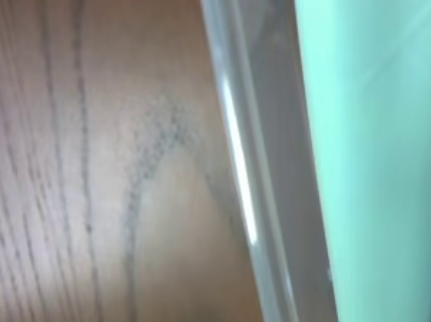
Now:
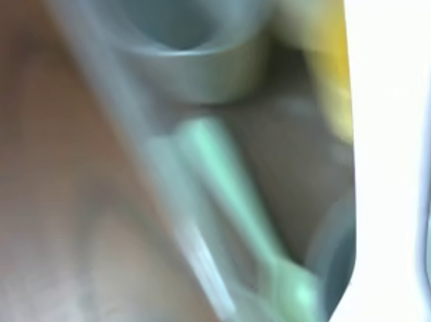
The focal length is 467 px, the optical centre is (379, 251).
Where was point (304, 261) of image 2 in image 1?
hidden
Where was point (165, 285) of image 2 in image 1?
[220, 274]
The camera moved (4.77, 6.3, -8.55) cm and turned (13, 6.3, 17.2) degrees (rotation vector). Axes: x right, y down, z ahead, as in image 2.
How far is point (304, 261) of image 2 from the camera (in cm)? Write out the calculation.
In image 1: hidden, so can't triangulate
Estimated depth ~ 29.9 cm
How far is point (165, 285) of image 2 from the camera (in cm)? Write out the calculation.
In image 1: (220, 274)
Lens distortion: small
Corrected for the turn = (220, 274) rotated by (-13, -6.3, -17.2) degrees = (183, 445)
Parallax in y = 445 - 285 = 160 px
Pixels from centre = 445 - 251 = 194 px
Depth = (focal length * move down - pixels from centre * move ahead) / parallax = (467 * 6.3 - 194 * (-8.55)) / 160 = (2942.1 - (-1658.7)) / 160 = 4600.8 / 160 = 28.8 cm
